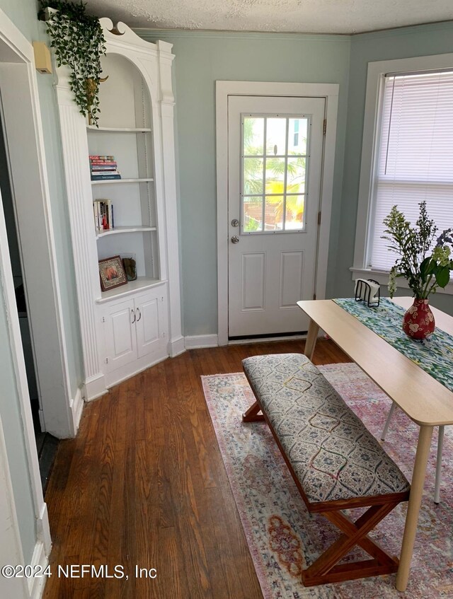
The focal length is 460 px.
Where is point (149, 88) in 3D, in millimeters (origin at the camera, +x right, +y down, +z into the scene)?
(-539, -1484, 3199)

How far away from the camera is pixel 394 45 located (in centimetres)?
339

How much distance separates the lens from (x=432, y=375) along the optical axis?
183 cm

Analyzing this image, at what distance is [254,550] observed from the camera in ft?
6.27

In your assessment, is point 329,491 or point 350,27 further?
point 350,27

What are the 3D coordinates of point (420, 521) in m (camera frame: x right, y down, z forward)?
(0.87, 1.00, 2.05)

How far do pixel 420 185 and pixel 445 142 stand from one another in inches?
13.5

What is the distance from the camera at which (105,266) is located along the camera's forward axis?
3301 millimetres

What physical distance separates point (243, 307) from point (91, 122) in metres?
1.90

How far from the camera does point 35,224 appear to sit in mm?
2301

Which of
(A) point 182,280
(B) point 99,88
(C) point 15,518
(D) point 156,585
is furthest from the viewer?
(A) point 182,280

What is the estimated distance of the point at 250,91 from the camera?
353cm

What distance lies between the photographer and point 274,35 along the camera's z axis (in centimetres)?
344

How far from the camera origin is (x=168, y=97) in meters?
3.28

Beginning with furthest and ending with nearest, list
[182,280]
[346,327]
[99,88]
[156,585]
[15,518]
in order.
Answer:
[182,280] > [99,88] > [346,327] > [156,585] > [15,518]

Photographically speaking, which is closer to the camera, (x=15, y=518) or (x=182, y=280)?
(x=15, y=518)

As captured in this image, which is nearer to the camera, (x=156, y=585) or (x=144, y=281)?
(x=156, y=585)

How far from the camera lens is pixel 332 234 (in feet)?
13.1

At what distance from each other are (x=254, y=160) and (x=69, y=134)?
60.1 inches

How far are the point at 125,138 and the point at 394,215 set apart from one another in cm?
211

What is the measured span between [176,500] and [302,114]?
9.81 ft

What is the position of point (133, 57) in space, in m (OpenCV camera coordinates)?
(-0.62, -1.62, 3.06)

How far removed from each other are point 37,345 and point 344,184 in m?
2.74
